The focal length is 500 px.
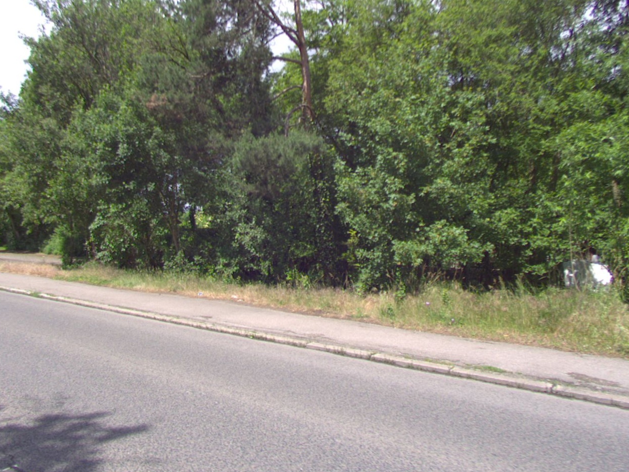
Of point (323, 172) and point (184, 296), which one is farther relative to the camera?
point (323, 172)

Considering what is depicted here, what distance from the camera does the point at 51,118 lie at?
62.3 ft

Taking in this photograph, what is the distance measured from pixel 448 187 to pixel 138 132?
7944 millimetres

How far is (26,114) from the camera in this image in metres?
20.4

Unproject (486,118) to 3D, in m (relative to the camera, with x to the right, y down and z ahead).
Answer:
(3.17, -2.14, 9.61)

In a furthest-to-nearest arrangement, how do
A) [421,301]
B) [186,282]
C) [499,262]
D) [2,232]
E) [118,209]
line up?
1. [2,232]
2. [118,209]
3. [186,282]
4. [499,262]
5. [421,301]

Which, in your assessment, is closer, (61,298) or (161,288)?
(61,298)

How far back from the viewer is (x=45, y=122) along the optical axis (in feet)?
56.9

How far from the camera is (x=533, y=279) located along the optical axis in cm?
1258

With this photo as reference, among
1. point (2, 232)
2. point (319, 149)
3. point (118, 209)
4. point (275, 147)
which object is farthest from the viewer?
point (2, 232)

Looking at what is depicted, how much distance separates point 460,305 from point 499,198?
495 centimetres

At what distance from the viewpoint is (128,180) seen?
1368cm

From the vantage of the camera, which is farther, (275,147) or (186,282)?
(186,282)

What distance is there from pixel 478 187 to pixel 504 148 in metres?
5.04

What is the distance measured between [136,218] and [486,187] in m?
11.7

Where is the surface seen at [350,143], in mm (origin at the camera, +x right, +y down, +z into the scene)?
(762, -1921, 10741)

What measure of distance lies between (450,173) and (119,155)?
8.49m

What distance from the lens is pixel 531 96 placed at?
1145 cm

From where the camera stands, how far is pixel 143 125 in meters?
12.6

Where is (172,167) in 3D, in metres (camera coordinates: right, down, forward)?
(-4.28, -2.00, 14.75)

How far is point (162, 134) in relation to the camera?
13.5 m

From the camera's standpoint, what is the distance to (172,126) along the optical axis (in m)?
14.1

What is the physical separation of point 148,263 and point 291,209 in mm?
6565
